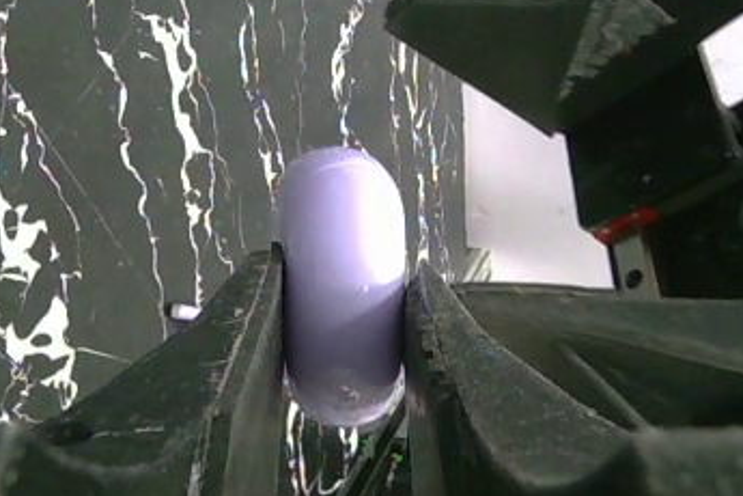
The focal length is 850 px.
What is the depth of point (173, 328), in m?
0.35
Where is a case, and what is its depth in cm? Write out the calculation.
Pixel: (343, 238)
Opposite edges: (341, 147), (341, 425)
Apparent size = 425 - 147 = 278 px
Real size ≈ 4.7 cm
Distance from the camera = focal length * real size / apparent size = 850 * 4.7 / 278 = 14.4 cm
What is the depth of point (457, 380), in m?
0.09
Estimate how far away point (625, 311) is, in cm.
16.4
